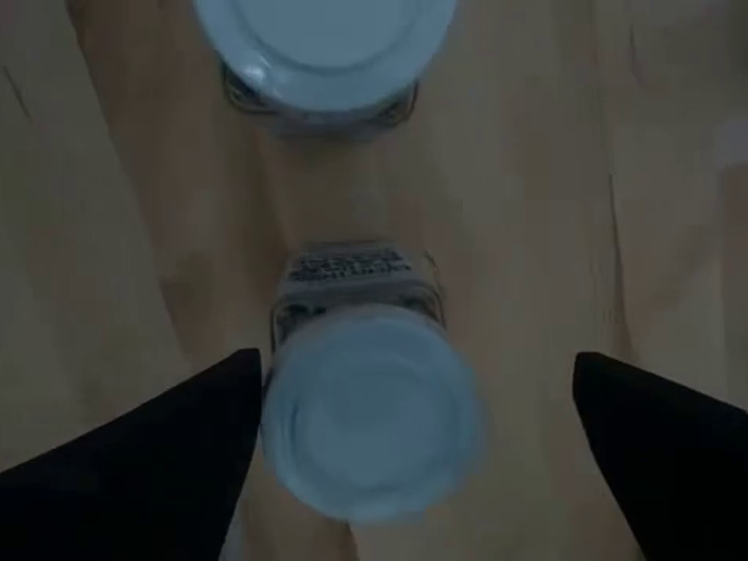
- width of the lid @ (370,426) (centimeters): 4.3
- the lid @ (370,426) range from camera (centimeters): 10.1
